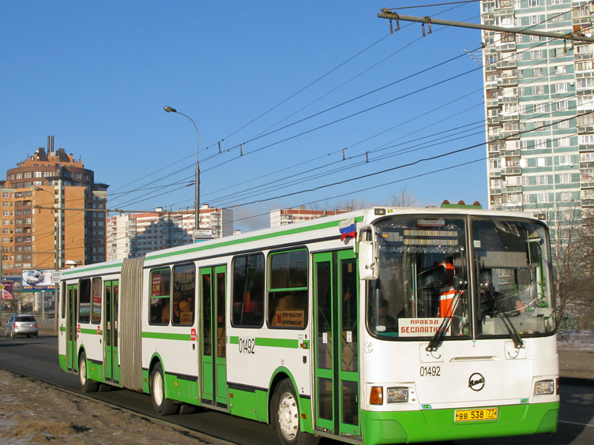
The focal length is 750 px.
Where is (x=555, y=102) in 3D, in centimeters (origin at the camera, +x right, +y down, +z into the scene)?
(2584, -1204, 7457)

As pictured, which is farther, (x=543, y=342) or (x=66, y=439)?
(x=66, y=439)

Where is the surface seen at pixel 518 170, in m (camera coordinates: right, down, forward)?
(22.81, -5.41, 76.85)

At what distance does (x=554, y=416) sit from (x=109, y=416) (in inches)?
317

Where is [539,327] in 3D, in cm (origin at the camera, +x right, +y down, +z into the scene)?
(286, 125, 876)

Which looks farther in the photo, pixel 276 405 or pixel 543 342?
pixel 276 405

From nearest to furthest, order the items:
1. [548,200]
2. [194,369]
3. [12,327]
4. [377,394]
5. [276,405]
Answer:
[377,394] < [276,405] < [194,369] < [12,327] < [548,200]

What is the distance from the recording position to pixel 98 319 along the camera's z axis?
60.6 feet

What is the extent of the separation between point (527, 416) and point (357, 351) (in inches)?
85.0

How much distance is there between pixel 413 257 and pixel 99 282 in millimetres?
11768

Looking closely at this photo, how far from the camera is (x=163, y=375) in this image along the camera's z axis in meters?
14.6

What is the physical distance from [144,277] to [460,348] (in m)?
8.94

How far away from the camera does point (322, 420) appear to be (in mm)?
9132

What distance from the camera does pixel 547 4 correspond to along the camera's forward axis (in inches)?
2949

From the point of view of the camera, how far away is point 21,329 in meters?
58.0

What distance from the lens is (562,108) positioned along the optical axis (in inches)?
2936

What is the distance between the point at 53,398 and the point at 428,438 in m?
10.7

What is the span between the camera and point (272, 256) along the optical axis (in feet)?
35.4

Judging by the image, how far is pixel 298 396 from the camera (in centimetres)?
968

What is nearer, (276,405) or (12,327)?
(276,405)

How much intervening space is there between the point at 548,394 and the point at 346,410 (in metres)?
2.41

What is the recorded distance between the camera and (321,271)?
31.0 ft

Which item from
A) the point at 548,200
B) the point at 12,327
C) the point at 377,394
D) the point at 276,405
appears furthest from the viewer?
the point at 548,200
